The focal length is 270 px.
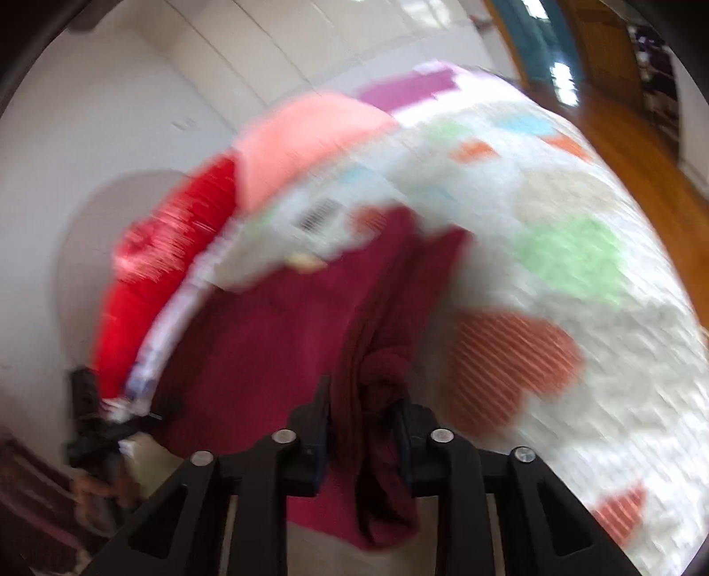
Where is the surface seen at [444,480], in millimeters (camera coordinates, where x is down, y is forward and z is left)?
(46, 64, -25)

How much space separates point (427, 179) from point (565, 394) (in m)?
0.287

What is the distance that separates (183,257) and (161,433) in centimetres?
50.9

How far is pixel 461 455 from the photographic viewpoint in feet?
0.218

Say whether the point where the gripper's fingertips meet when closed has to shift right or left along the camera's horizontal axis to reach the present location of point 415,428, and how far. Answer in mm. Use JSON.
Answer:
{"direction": "right", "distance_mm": 18}

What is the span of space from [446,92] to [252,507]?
0.792 meters

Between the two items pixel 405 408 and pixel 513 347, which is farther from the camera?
pixel 513 347

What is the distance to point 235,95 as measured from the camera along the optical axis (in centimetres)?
154.9

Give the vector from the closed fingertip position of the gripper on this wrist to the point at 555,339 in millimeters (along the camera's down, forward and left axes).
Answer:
(-22, 4, -120)

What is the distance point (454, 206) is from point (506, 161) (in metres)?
0.101

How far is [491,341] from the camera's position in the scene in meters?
0.159

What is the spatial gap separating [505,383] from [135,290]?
760 millimetres

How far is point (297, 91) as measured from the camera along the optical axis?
1.518 meters

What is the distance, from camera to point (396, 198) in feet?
1.044

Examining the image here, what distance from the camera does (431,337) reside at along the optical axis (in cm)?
18.5

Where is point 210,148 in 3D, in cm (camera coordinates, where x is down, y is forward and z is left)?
(-133.9, 166.6, 116.5)

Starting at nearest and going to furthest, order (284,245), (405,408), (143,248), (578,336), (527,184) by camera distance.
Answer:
(405,408), (578,336), (527,184), (284,245), (143,248)

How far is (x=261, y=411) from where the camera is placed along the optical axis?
21.3 centimetres

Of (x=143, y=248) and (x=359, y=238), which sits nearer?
(x=359, y=238)

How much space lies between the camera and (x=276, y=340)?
0.248 meters

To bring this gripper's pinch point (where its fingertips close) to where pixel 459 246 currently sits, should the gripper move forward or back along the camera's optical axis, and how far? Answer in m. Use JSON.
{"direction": "forward", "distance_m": 0.072}

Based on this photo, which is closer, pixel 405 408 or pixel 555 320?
pixel 405 408

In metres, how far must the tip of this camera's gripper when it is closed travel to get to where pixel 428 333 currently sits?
0.081

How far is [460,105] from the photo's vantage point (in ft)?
1.359

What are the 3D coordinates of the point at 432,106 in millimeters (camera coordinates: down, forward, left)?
(-487, 484, -179)

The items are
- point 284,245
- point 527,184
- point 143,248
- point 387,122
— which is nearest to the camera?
point 527,184

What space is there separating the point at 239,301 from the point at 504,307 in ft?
1.013
